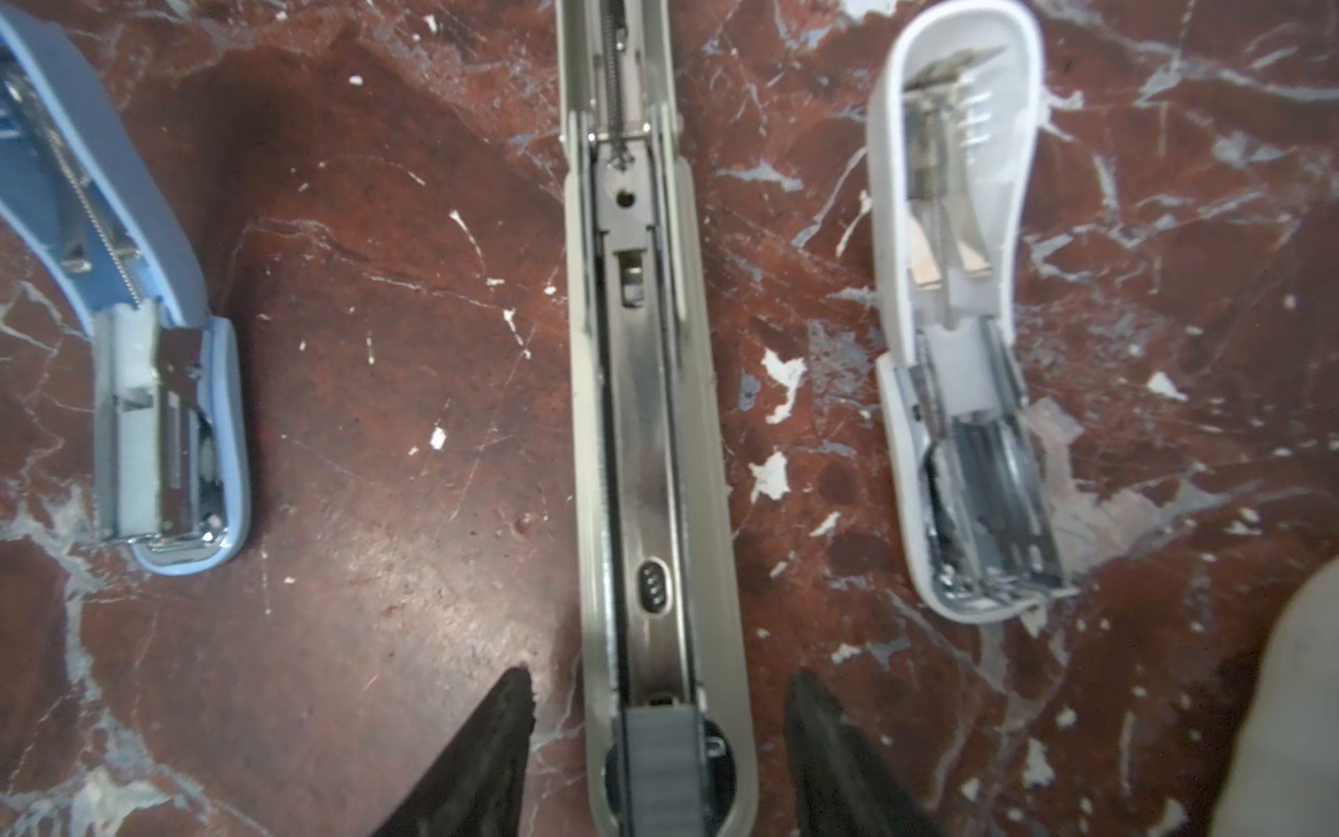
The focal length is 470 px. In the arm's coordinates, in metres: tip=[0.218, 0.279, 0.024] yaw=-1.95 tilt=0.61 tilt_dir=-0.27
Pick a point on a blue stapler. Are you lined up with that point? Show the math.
Blue stapler: pixel (165, 406)
Spot straight below the gripper: (646, 692)
Offset right in the image ≈ -0.109 m
Offset up in the image ≈ 0.055 m
Image right, in the arm's axes = (cos(yaw), sin(yaw)) = (cos(-1.95), sin(-1.95)) = (-0.370, -0.929)
Image up, in the arm's axes = (-sin(yaw), cos(yaw)) = (0.929, -0.370)
Move = offset right * image right + offset up * image up = -0.109 * (-0.370, -0.929) + 0.055 * (0.929, -0.370) = (0.091, 0.081) m
New position = tip + move = (0.218, 0.279) + (0.091, 0.081) = (0.309, 0.360) m
Distance to move = sqrt(0.091^2 + 0.081^2) = 0.122 m
Lined up (within 0.02 m)? 0.122 >= 0.02, so no
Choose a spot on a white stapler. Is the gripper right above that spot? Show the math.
White stapler: pixel (957, 364)
Spot straight below the gripper: (646, 692)
Offset right in the image ≈ 0.065 m
Offset up in the image ≈ 0.061 m
Image right, in the arm's axes = (cos(yaw), sin(yaw)) = (cos(-1.95), sin(-1.95)) = (-0.370, -0.929)
Image up, in the arm's axes = (-sin(yaw), cos(yaw)) = (0.929, -0.370)
Move = offset right * image right + offset up * image up = 0.065 * (-0.370, -0.929) + 0.061 * (0.929, -0.370) = (0.033, -0.083) m
New position = tip + move = (0.218, 0.279) + (0.033, -0.083) = (0.251, 0.196) m
Distance to move = sqrt(0.033^2 + (-0.083)^2) = 0.089 m
Lined up (within 0.02 m)? 0.089 >= 0.02, so no
